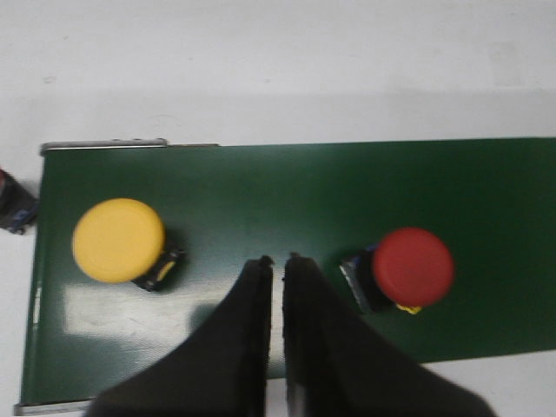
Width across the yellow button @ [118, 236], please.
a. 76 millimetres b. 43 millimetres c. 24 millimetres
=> b
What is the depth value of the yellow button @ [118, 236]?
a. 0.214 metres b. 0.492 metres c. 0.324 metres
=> a
